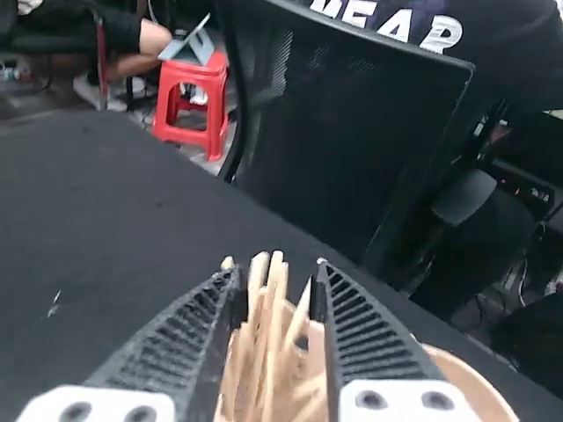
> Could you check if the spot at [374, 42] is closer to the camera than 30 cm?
no
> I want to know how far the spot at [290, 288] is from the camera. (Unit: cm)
42.0 cm
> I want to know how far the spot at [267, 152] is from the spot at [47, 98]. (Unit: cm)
152.5 cm
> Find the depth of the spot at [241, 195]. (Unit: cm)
51.6 cm
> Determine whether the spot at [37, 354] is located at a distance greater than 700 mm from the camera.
no
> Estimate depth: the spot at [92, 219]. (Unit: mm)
446 mm
